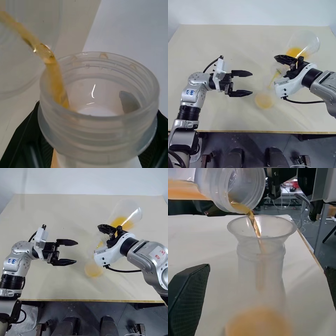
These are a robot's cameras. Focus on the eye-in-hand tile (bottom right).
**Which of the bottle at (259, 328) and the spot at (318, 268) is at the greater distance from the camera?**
Probably the spot at (318, 268).

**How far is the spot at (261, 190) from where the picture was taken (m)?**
Its depth is about 0.17 meters.

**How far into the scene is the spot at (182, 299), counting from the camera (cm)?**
Around 6 centimeters.

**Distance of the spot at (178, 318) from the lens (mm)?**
60 millimeters or so.

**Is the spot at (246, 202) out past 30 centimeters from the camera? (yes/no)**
No.

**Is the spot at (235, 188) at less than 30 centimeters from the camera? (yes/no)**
Yes.

